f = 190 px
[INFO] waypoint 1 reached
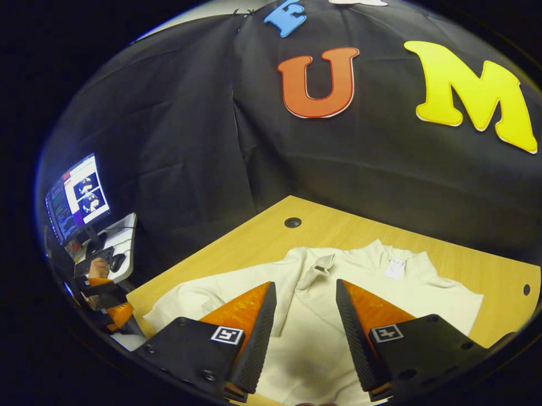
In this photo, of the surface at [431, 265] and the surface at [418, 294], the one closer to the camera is the surface at [418, 294].
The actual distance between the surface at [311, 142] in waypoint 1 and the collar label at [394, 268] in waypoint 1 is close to 50.3 cm.
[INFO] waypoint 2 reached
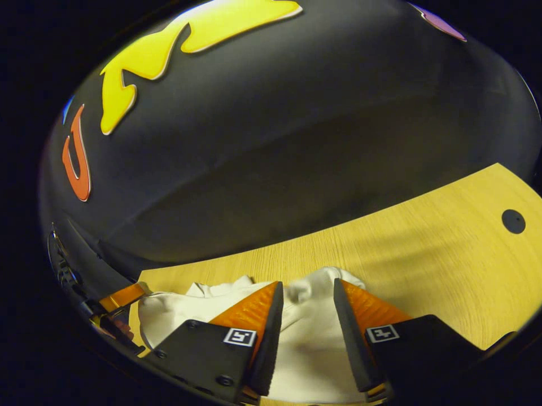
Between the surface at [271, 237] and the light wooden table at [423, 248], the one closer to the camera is the light wooden table at [423, 248].
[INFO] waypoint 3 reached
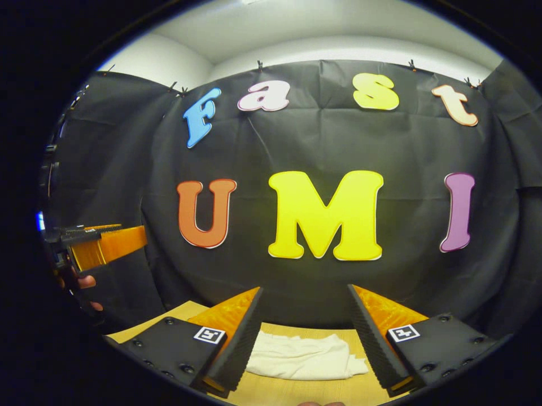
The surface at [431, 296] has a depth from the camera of 35.8 cm.
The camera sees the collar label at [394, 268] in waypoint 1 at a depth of 30.5 cm.
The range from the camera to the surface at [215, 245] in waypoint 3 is 67.4 cm.
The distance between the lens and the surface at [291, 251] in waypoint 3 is 55.5 cm.
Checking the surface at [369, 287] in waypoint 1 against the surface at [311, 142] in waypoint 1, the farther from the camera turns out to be the surface at [311, 142] in waypoint 1.
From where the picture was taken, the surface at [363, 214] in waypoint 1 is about 53.9 cm away.
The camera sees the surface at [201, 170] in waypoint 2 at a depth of 26.8 cm.
